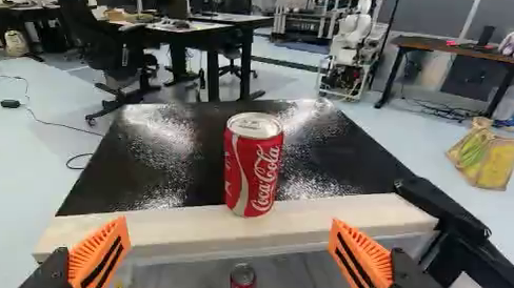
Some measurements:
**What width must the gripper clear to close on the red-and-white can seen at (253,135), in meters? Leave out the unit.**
0.055

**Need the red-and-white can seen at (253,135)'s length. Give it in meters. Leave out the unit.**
0.113

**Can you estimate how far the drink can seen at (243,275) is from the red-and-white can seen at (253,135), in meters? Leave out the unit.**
0.416

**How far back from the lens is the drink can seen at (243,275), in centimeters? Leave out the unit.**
55.4

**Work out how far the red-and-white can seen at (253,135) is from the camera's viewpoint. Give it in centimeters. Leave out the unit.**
23.3

